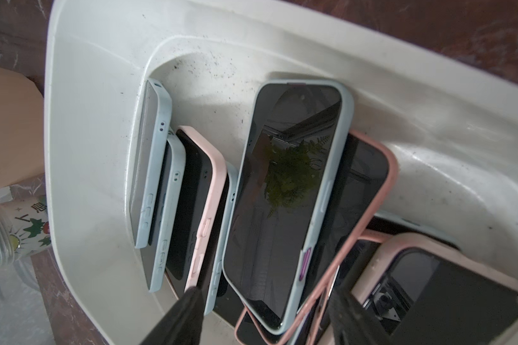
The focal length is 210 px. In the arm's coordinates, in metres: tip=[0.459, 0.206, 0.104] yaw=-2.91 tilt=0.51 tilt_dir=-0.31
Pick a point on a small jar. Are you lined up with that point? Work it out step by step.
Small jar: at (11, 225)
Where the gripper would land: (294, 251)
Gap right in the image ≈ -0.404 m
Gap up in the image ≈ -0.060 m, after correcting for the viewing angle (in raw pixels, the point is above the landing spot)
Image right, in the arm's axes = (cos(yaw), sin(yaw)) = (cos(-2.91), sin(-2.91)) = (-0.973, -0.230)
Image up, in the arm's axes = (-sin(yaw), cos(yaw)) = (0.230, -0.973)
Move = gap right * image right + gap up * image up = -0.404 * (-0.973, -0.230) + (-0.060) * (0.230, -0.973) = (0.379, 0.151) m
New position = tip + move = (0.459, 0.206) + (0.379, 0.151) = (0.838, 0.357) m
Distance to move = sqrt(0.379^2 + 0.151^2) = 0.408 m
Lined up (within 0.02 m)? 0.408 >= 0.02, so no
